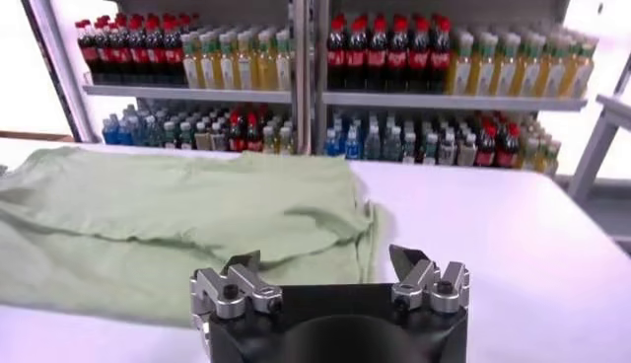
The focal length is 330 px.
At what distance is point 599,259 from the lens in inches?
13.29

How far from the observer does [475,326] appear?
27.1 centimetres

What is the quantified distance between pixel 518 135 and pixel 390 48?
539 mm

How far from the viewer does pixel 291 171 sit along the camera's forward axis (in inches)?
19.80

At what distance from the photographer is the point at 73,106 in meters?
2.04

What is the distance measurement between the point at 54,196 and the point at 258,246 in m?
0.31

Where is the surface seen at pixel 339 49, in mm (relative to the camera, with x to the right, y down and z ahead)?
(69, -463, 1116)

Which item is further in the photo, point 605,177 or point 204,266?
point 605,177

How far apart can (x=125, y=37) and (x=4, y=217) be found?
3.480 ft

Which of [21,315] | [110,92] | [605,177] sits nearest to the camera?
[21,315]

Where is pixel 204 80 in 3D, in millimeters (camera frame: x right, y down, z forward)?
(-436, -397, 1236)

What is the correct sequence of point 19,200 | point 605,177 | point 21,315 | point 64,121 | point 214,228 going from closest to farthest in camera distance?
point 21,315, point 214,228, point 19,200, point 605,177, point 64,121

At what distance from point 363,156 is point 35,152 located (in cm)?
98.6

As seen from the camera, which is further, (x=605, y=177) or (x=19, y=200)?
(x=605, y=177)

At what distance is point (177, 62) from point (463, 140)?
43.47 inches

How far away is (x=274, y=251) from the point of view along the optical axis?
34.8 cm

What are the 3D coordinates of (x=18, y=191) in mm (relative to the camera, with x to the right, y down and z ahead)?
(-424, 9, 457)

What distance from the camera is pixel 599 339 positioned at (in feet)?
0.85

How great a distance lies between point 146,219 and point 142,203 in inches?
1.56

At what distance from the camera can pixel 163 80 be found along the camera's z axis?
4.167ft

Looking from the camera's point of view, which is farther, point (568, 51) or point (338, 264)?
point (568, 51)

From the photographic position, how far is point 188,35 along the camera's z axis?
118.5 cm

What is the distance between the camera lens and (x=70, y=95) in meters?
2.00
